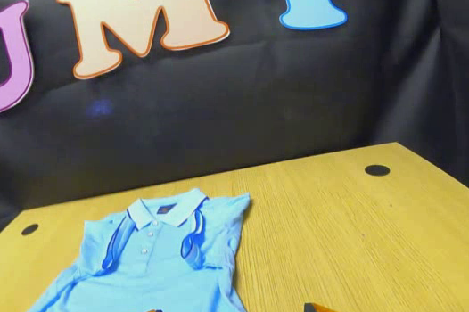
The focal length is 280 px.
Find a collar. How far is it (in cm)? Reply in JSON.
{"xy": [143, 209], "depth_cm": 56.4}
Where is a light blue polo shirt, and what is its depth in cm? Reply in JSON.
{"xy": [151, 272], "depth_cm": 39.0}
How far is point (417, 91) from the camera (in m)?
0.629
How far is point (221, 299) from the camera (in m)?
0.323
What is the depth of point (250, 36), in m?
0.542
